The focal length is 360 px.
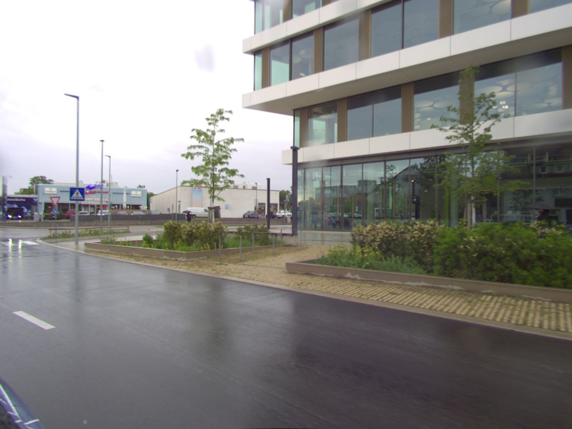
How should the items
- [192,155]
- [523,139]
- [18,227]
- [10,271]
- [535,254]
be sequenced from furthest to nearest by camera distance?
1. [18,227]
2. [523,139]
3. [192,155]
4. [10,271]
5. [535,254]

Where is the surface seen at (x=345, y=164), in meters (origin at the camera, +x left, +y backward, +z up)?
(-4.22, -25.15, 3.40)

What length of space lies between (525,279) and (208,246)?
988 centimetres

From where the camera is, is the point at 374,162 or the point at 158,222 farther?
the point at 158,222

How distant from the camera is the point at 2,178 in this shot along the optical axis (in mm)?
49616

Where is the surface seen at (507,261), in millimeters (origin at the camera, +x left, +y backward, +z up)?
(-4279, -6892, -871)

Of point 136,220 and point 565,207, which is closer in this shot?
point 565,207

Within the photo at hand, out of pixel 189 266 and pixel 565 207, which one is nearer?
pixel 189 266

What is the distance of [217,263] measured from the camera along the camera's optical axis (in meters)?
11.1

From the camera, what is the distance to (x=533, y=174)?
731 inches

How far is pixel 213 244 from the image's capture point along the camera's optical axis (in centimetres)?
1359

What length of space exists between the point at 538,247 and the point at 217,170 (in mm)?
13750

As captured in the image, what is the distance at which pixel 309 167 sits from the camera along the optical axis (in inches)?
1068

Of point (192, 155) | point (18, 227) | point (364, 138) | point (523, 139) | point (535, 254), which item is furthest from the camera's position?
point (18, 227)

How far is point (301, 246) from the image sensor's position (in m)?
15.5

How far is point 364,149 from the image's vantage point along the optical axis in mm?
23668

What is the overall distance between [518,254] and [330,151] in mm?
19404

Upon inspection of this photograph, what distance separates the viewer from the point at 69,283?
19.8 m

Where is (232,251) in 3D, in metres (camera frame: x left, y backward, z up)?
(2.02, -13.35, -1.34)

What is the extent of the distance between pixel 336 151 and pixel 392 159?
391 cm

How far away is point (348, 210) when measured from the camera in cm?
5742

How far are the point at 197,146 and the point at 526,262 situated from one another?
45.9 feet

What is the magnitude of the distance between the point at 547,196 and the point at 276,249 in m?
14.6
